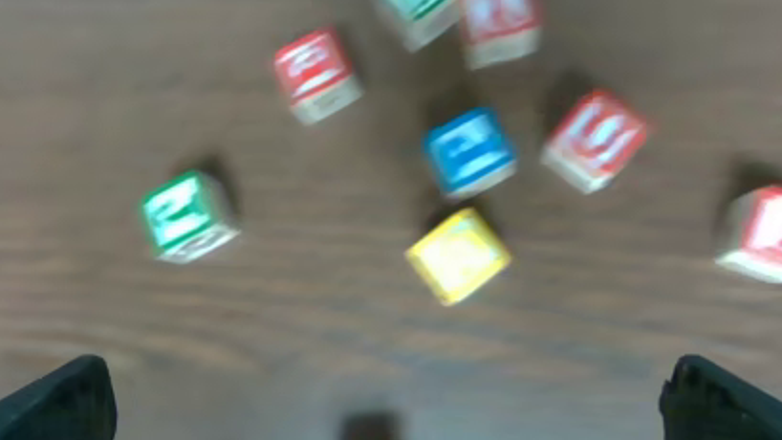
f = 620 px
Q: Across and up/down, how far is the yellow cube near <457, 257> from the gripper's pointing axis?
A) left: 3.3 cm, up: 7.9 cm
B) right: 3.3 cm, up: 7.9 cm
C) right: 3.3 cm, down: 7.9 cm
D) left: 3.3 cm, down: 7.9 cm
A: C
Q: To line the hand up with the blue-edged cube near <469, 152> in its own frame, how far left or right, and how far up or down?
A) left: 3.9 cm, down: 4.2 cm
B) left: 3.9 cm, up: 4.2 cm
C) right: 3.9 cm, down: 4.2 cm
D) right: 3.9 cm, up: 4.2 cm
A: C
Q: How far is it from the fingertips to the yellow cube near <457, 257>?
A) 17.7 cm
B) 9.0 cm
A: A
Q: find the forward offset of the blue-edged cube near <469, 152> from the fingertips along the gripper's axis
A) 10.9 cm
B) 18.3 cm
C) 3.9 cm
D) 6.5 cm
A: B
